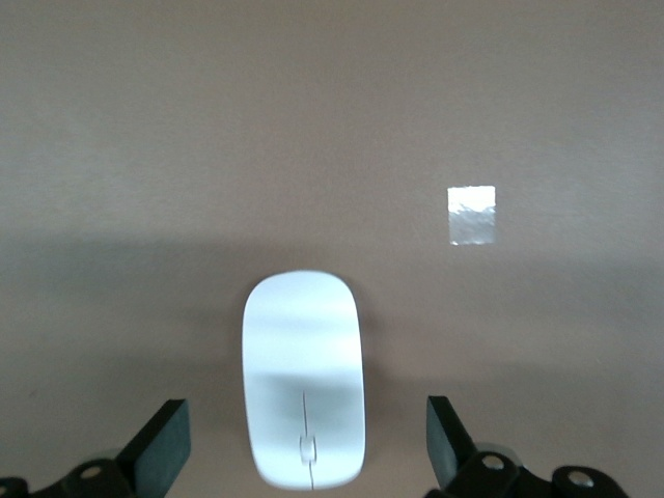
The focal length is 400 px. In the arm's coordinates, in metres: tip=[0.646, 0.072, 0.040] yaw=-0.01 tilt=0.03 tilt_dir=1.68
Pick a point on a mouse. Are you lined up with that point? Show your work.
Mouse: at (304, 379)
Going straight down, the gripper lands at: (315, 370)
Offset right in the image ≈ -0.006 m
Offset up in the image ≈ -0.004 m
Image right, in the arm's axes = (cos(yaw), sin(yaw)) = (cos(-0.01), sin(-0.01)) = (1.000, -0.010)
Image up, in the arm's axes = (-sin(yaw), cos(yaw)) = (0.010, 1.000)
Move = offset right × image right + offset up × image up = -0.006 × (1.000, -0.010) + (-0.004) × (0.010, 1.000) = (-0.006, -0.004) m
Goal = tip + move = (0.646, 0.072) + (-0.006, -0.004) = (0.640, 0.068) m
Distance to move = √((-0.006)² + (-0.004)²) = 0.007 m
Lined up (within 0.02 m)? 0.007 < 0.02, so yes
